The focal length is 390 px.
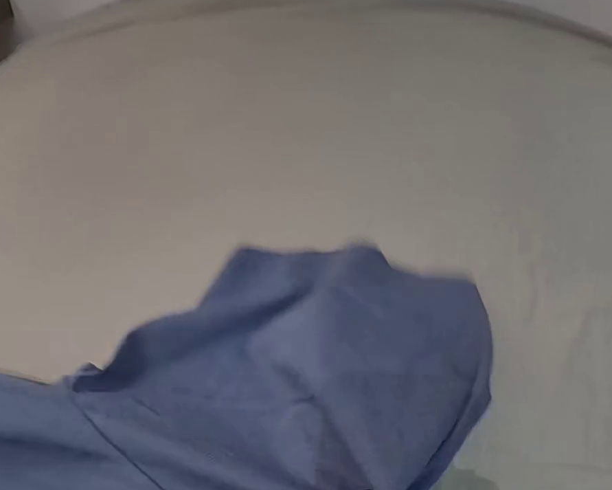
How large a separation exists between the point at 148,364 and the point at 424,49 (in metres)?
0.534

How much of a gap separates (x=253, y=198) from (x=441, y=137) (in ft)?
0.606

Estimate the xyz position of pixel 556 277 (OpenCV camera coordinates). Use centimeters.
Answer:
(17.6, 1.7, 23.7)

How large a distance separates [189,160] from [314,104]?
14.2cm

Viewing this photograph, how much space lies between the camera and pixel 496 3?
784 millimetres

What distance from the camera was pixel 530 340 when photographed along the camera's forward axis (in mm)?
208

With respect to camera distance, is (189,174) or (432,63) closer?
(189,174)

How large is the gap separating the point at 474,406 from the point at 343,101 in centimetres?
33.4

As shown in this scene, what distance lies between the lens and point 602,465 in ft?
0.487

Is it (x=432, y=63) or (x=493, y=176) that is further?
(x=432, y=63)

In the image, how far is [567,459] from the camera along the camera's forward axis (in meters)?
0.156

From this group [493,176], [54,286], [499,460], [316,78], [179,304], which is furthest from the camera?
[316,78]

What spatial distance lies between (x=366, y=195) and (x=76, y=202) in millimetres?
269

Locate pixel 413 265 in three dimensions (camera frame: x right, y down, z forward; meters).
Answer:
(0.071, 0.013, 0.253)

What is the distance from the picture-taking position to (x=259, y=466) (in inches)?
6.41

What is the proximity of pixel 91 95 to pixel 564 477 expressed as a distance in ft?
2.263

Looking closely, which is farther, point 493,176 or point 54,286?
point 493,176

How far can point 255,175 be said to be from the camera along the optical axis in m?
0.330

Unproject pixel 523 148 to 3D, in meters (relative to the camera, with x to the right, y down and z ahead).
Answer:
(0.207, -0.105, 0.342)

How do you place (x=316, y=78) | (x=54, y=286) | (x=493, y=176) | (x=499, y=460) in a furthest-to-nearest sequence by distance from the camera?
(x=316, y=78), (x=493, y=176), (x=54, y=286), (x=499, y=460)

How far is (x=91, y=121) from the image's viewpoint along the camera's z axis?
0.456m

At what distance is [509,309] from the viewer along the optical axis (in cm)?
22.4

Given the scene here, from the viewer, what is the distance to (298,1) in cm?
72.8
